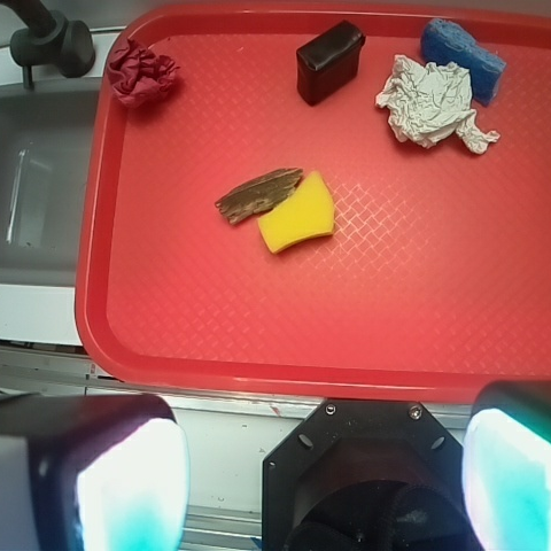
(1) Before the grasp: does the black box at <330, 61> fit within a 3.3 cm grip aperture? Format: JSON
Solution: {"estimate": false}
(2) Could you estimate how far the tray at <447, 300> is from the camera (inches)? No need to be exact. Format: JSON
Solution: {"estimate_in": 11}
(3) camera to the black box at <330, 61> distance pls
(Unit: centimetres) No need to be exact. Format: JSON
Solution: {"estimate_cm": 26}
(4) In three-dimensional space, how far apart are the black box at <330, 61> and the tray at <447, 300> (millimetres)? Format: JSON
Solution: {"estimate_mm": 192}
